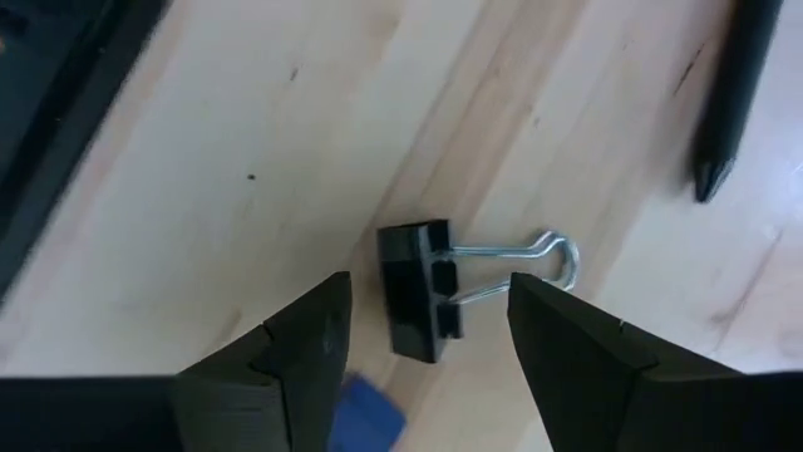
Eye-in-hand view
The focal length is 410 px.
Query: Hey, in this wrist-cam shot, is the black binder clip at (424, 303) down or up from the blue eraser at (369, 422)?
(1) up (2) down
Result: 1
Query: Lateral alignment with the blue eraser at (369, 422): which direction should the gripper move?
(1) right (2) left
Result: 2
